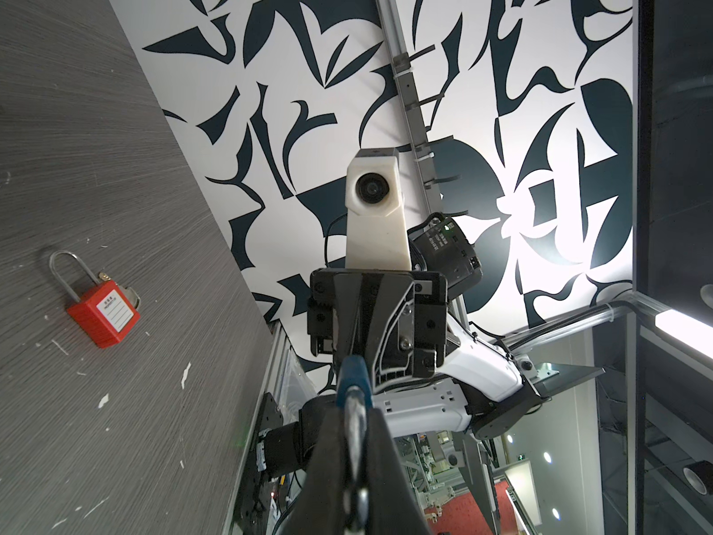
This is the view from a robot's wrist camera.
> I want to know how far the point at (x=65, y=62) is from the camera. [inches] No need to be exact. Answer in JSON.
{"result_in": 13}
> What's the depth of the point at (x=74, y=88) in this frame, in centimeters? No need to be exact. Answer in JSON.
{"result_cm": 33}
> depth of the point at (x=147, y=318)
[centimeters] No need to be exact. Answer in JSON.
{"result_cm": 34}
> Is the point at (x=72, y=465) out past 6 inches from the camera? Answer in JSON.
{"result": true}
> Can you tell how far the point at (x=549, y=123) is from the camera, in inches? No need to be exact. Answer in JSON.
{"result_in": 26}
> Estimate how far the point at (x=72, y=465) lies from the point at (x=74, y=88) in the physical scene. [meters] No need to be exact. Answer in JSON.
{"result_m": 0.37}
